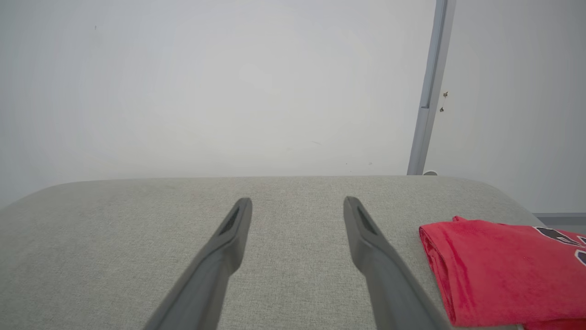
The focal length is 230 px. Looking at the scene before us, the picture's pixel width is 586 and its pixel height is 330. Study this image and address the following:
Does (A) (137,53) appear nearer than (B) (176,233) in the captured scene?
No

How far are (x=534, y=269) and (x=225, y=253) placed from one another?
30.5cm

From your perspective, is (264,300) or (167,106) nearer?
(264,300)

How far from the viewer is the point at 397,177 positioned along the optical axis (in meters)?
0.447

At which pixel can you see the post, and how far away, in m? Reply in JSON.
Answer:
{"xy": [431, 92], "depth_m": 0.541}

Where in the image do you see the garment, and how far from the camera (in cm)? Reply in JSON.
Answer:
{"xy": [503, 270], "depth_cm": 21.7}

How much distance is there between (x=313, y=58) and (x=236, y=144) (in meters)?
0.281

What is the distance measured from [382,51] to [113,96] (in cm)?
64.3

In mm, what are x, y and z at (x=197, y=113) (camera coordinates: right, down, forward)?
(-239, -128, 563)

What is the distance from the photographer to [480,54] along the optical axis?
1.667 ft

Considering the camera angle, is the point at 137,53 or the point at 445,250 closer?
the point at 445,250

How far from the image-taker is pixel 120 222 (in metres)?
0.358

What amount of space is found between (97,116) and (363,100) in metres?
0.672

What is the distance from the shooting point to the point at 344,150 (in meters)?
0.606

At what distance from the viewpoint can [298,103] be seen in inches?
21.82

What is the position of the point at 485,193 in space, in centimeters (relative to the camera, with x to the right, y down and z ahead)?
(32.9, 4.9, 38.3)

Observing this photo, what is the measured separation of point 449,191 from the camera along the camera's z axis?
39.4 centimetres

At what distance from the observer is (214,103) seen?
0.553 meters

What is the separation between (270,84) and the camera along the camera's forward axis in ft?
1.756
